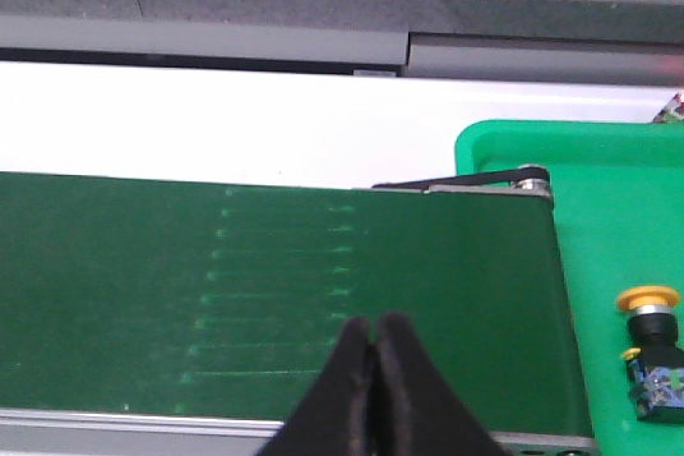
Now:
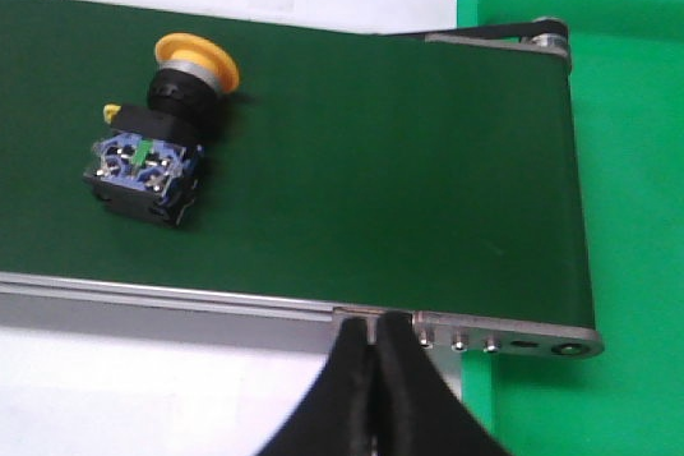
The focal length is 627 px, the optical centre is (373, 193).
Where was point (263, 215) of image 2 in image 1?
[304, 351]
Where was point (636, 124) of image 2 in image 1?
[621, 243]
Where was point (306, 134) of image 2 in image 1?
[336, 279]
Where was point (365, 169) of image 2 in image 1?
[386, 305]
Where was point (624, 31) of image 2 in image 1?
[602, 161]
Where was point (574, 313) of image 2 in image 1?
[574, 424]
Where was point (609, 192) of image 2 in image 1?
[603, 306]
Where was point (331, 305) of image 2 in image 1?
hidden
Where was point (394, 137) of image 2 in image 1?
[409, 276]
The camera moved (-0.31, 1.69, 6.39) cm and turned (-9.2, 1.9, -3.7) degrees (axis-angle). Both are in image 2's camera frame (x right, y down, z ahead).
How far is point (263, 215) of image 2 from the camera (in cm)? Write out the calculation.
In image 1: (304, 351)
Lens distortion: small
Without the rotation = (304, 351) rotated by (9.2, -1.9, 3.7) degrees = (278, 242)
Shift in y = 242 - 215 = 27 px
Pixels from centre = 242 - 193 = 49 px
Depth = (focal length × move down - pixels from centre × move ahead) / shift = (627 × 1.69 - 49 × 6.39) / 27 = (1059.63 - 313.11) / 27 = 746.52 / 27 = 27.6 cm
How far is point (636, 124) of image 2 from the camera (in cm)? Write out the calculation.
In image 1: (621, 243)
Lens distortion: small
Without the rotation = (621, 243) rotated by (9.2, -1.9, 3.7) degrees = (596, 157)
Shift in x = 596 - 636 = -40 px
Pixels from centre = 596 - 373 = 223 px
Depth = (focal length × move right - pixels from centre × move ahead) / shift = (627 × (-0.31) - 223 × 6.39) / (-40) = (-194.37 - 1424.97) / (-40) = -1619.34 / (-40) = 40.5 cm
